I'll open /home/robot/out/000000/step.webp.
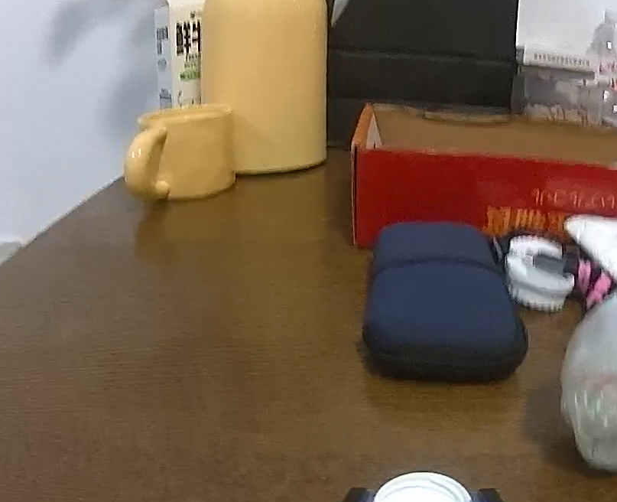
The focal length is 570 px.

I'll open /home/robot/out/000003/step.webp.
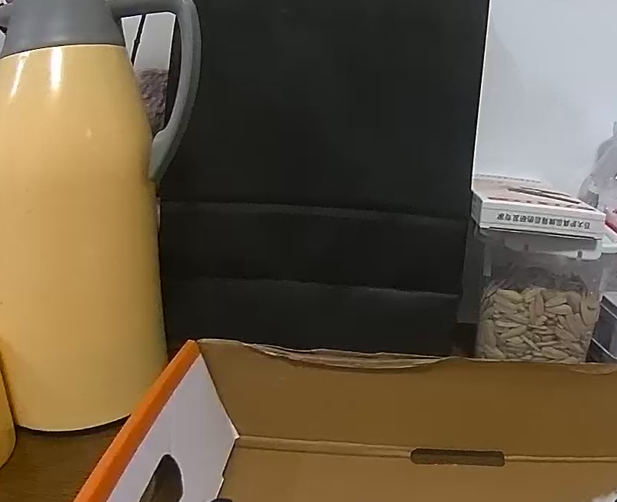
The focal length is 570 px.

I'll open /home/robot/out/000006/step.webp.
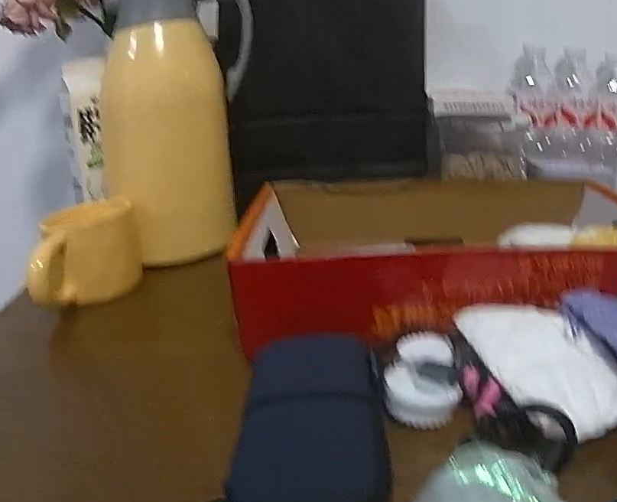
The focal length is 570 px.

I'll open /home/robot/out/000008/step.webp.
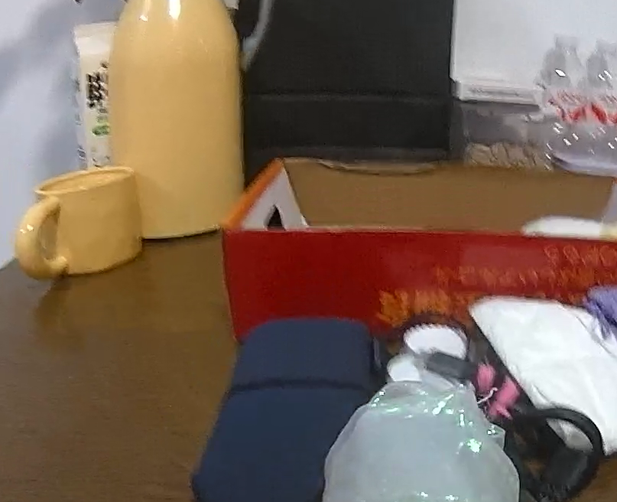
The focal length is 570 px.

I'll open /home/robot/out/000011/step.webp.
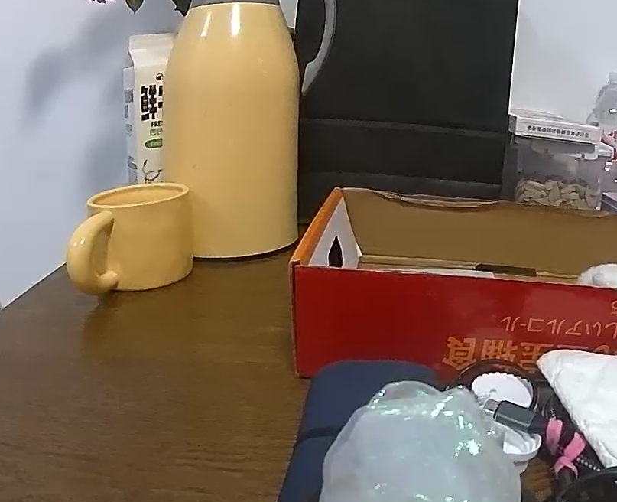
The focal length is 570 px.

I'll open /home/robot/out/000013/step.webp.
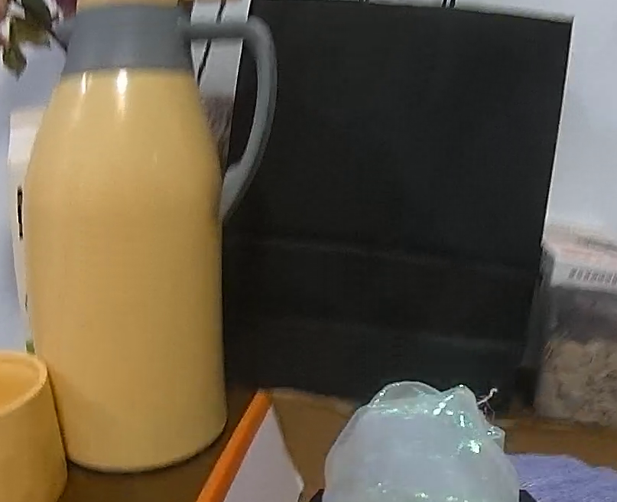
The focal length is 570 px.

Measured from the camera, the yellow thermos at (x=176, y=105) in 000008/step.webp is 523 millimeters away.
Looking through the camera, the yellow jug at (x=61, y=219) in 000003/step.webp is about 332 millimeters away.
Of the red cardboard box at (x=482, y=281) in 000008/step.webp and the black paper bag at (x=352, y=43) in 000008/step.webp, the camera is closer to the red cardboard box.
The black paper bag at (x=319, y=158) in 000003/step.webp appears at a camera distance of 452 millimeters.
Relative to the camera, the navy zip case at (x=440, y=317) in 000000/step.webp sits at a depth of 242 millimeters.
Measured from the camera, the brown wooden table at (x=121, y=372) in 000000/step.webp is 266 millimeters away.
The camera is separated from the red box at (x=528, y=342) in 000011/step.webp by 304 millimeters.
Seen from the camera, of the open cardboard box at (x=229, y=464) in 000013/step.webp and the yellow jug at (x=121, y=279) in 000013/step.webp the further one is the yellow jug.
